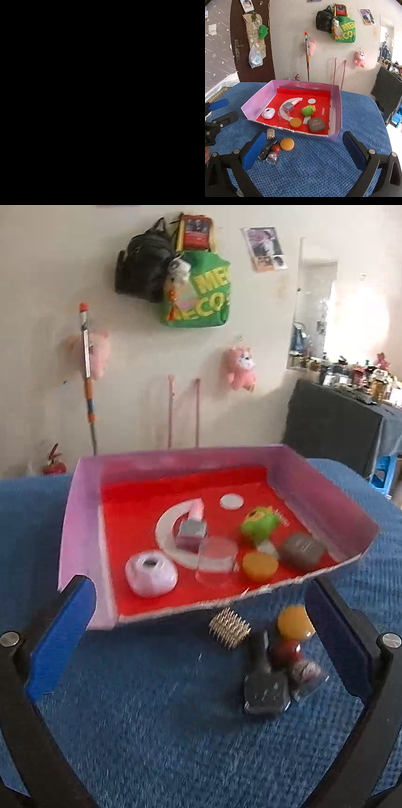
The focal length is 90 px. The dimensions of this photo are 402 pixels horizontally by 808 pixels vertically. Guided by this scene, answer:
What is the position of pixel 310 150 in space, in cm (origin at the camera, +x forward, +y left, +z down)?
(21.7, -1.8, 13.4)

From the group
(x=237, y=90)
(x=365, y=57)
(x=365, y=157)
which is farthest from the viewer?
(x=365, y=57)

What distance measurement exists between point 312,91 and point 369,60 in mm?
1289

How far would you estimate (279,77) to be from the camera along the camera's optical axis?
1.672 m

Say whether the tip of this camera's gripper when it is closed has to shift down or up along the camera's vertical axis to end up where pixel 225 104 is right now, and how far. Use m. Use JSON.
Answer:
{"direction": "up", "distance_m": 0.035}

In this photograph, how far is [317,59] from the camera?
4.279 ft

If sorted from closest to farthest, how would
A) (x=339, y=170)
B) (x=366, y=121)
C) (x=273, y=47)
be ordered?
(x=339, y=170) < (x=366, y=121) < (x=273, y=47)

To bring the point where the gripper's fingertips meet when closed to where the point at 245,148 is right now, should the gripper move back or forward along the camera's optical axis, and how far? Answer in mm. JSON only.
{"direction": "back", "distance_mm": 61}

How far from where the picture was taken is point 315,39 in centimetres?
113.6

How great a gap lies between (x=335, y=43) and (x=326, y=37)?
149 mm

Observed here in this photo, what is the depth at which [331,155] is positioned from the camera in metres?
0.198

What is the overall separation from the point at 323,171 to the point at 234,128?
0.337m

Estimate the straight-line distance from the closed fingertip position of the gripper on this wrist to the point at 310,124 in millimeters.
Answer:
145

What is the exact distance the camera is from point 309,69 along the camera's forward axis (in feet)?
4.702

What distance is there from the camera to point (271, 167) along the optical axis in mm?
173

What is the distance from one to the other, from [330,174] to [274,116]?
264 mm

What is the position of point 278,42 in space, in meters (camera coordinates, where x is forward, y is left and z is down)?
(1.275, 0.396, -0.922)

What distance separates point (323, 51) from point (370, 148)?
1.317 m

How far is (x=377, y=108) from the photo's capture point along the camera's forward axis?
33.3 centimetres

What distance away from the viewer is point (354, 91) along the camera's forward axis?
141.3cm

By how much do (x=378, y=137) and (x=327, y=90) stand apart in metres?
0.280

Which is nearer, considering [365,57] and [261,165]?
[261,165]

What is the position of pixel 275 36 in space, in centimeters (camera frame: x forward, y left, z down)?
(122.6, 46.0, -101.9)

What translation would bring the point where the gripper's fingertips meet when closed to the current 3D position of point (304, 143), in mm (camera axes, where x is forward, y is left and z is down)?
(107, -1, 78)

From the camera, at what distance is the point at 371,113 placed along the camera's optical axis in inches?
12.36

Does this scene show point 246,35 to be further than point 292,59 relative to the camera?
No

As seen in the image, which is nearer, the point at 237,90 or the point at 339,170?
the point at 339,170
